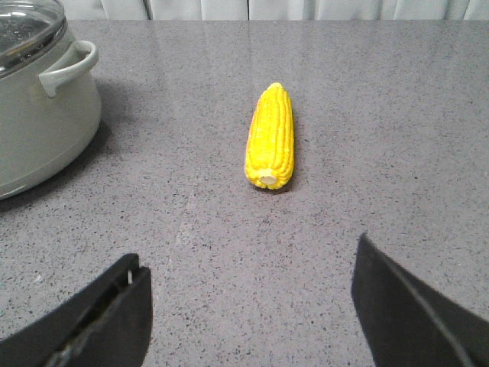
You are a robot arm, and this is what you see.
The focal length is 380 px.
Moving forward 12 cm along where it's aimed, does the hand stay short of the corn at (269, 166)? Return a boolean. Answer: true
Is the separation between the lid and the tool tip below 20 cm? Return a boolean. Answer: false
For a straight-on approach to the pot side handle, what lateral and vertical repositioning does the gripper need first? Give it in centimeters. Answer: left: 17.1 and up: 3.4
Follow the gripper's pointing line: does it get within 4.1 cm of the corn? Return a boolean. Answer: false
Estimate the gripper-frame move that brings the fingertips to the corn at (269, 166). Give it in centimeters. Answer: right: 2.2, down: 5.3 and forward: 25.6
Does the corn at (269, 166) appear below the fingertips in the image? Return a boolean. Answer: false
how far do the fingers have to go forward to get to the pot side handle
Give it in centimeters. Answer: 26.8
